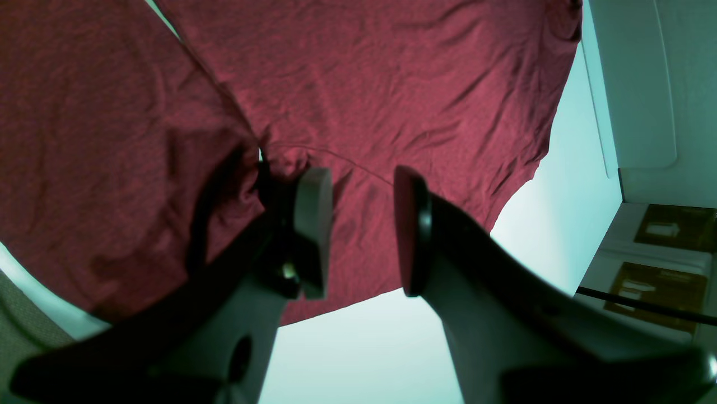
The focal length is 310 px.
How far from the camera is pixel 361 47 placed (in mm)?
272

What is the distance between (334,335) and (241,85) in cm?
23.0

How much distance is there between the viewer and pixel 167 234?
20.7cm

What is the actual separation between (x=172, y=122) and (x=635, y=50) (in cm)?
77.6

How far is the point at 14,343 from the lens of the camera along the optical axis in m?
0.167

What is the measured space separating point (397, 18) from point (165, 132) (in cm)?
22.7

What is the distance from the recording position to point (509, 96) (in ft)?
1.315

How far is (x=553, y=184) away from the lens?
522 millimetres

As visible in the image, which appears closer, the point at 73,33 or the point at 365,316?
the point at 73,33

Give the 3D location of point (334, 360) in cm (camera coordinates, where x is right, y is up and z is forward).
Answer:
(-2.4, -15.1, 29.4)

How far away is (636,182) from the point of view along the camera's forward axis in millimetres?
703

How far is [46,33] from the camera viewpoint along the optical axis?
0.163 metres

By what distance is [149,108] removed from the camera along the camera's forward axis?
0.195m

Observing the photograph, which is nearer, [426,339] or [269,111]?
[269,111]

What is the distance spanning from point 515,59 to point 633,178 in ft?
1.778

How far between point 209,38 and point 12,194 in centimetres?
14.4

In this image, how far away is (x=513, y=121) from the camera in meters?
0.413

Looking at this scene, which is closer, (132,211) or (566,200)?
(132,211)

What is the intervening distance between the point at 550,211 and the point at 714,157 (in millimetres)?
385

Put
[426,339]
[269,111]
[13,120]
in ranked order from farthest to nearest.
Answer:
1. [426,339]
2. [269,111]
3. [13,120]

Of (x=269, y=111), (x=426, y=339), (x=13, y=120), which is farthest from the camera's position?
(x=426, y=339)

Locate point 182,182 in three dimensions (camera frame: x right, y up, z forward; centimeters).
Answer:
(-12.1, 1.3, 20.9)

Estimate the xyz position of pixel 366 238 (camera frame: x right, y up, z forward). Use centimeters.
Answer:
(0.7, -3.6, 30.4)
